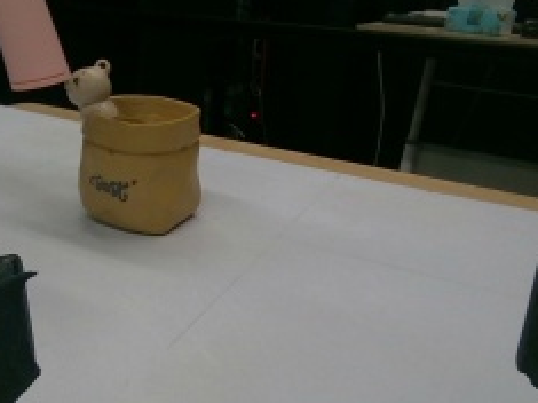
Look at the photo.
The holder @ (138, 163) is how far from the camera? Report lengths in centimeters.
31.0 centimeters

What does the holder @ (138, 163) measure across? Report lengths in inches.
3.0 inches

